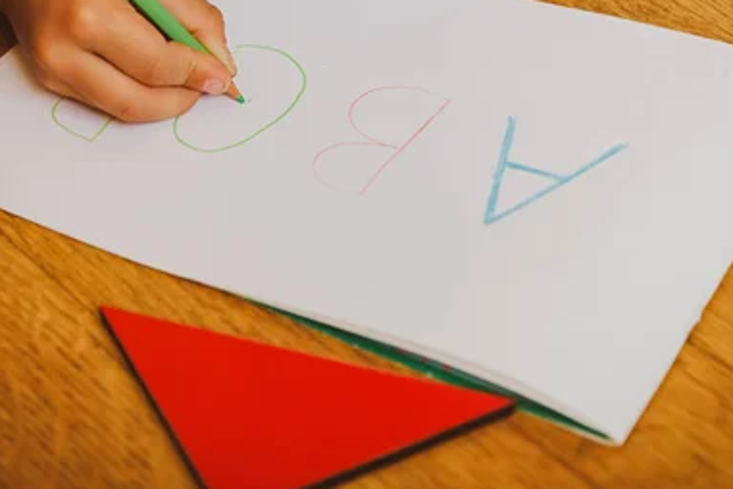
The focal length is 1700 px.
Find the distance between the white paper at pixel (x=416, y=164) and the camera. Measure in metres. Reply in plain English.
Measured from the camera, the white paper at pixel (x=416, y=164) is 0.576 metres away.

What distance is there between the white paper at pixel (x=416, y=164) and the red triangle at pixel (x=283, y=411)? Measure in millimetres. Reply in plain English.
distance from the white paper at pixel (x=416, y=164) to the red triangle at pixel (x=283, y=411) is roughly 103 millimetres

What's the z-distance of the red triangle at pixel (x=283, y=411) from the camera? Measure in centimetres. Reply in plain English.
The camera is separated from the red triangle at pixel (x=283, y=411) by 51.9 centimetres.

